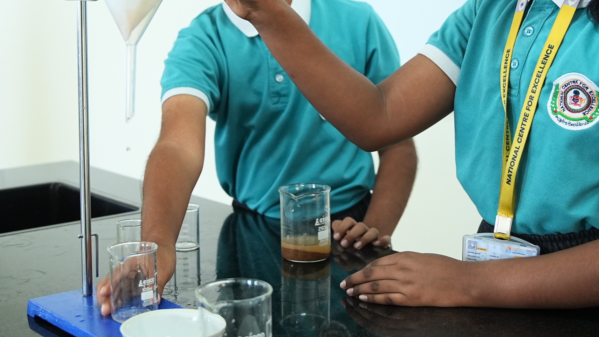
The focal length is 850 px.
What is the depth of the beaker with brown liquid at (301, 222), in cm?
123.4
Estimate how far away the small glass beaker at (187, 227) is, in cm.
133.8
